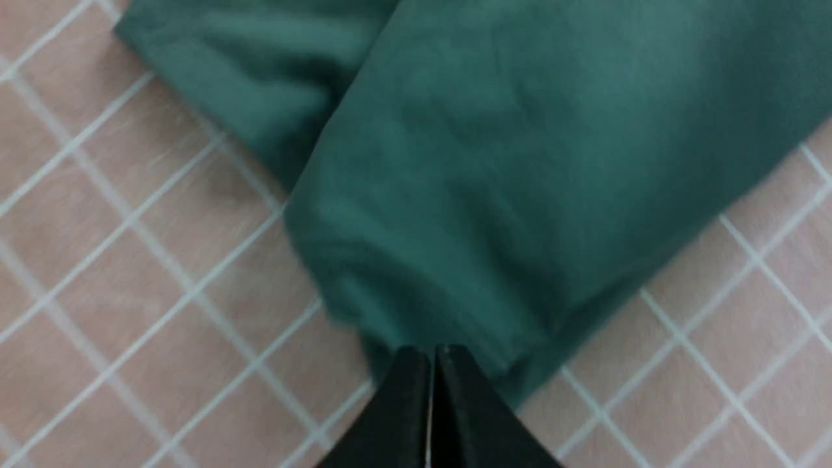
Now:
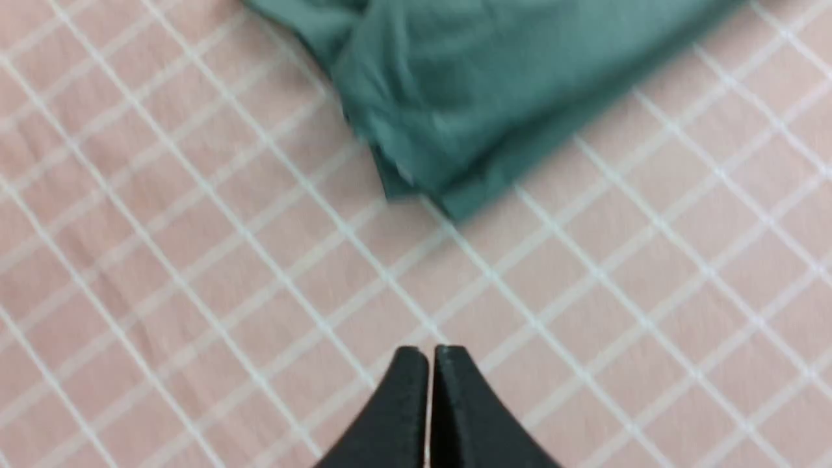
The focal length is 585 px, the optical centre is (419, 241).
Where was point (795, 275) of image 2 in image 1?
out of view
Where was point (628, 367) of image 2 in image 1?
out of view
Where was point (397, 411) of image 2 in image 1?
on the gripper
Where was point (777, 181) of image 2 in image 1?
out of view
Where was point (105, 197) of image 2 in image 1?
out of view
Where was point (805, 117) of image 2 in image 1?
out of view
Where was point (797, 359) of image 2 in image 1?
out of view
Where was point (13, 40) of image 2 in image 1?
out of view
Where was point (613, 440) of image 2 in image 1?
out of view
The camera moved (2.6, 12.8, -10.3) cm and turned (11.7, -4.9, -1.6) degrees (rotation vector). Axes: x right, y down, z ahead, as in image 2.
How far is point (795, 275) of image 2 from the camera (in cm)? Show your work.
Same point in image 1: out of view, so can't triangulate
Estimated depth ≈ 33.5 cm
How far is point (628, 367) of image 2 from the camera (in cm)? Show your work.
Same point in image 1: out of view, so can't triangulate
Estimated depth ≈ 33.0 cm
